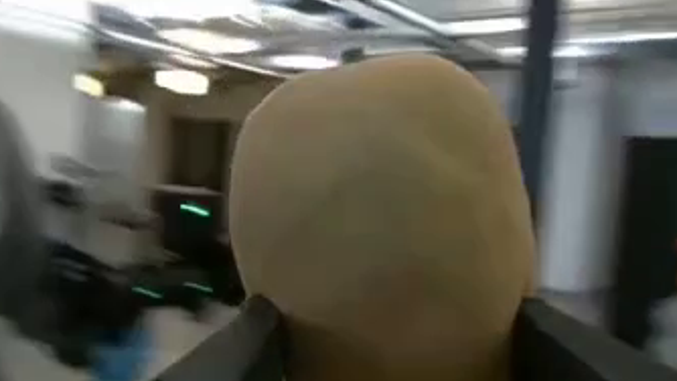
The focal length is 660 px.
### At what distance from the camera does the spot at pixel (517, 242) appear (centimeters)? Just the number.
10.1

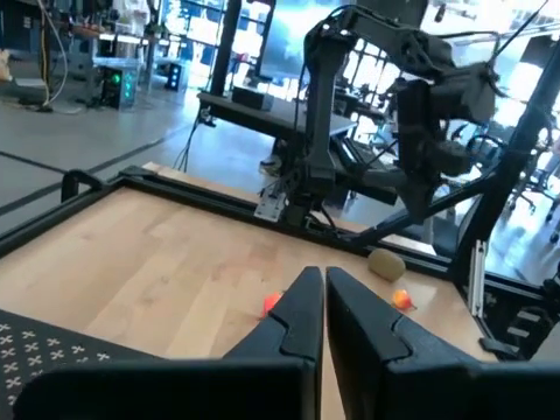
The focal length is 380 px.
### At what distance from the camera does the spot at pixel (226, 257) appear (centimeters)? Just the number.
64.6

